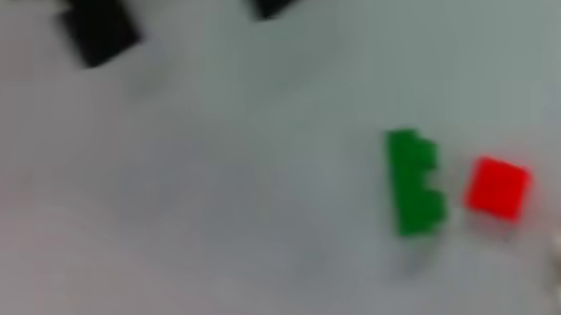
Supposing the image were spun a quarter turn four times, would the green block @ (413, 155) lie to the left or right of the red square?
Left
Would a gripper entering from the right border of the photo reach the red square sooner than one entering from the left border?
Yes
